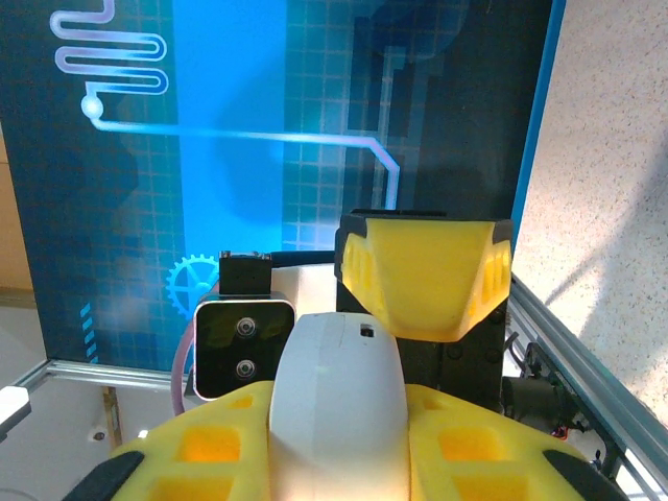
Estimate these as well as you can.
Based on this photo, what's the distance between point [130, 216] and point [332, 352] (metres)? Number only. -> 0.807
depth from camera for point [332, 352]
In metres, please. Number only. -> 0.086
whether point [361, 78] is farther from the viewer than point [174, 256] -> Nope.
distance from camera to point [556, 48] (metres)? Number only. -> 0.598
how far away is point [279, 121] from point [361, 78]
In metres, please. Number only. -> 0.157
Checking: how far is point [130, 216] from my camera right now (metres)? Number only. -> 0.784
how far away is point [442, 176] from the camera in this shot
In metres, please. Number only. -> 0.718
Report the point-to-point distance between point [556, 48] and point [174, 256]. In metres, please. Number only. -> 0.743
